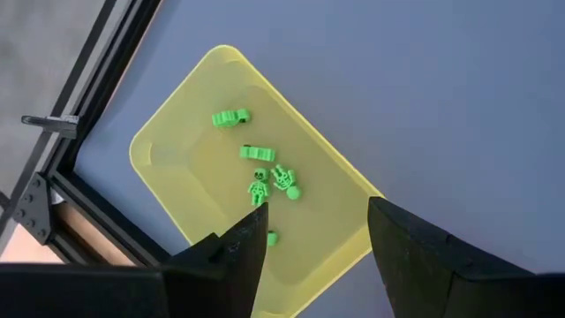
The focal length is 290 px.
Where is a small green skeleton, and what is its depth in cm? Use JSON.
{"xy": [285, 184], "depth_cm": 25.4}
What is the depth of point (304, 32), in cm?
27.3
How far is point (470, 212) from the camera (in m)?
0.226
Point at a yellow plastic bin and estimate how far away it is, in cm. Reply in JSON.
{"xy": [195, 173], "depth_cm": 29.0}
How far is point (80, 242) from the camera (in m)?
0.317
